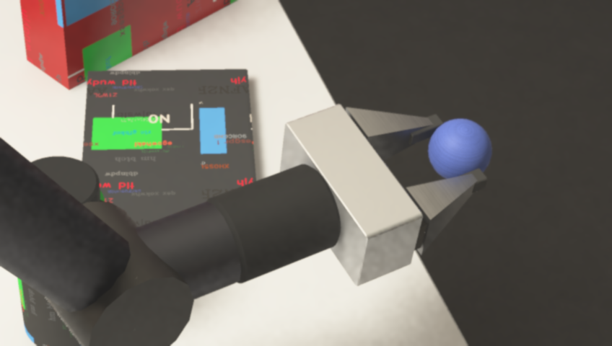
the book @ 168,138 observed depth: 110.3 centimetres.
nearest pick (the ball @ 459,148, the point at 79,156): The ball @ 459,148.
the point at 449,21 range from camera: 276.0 centimetres.
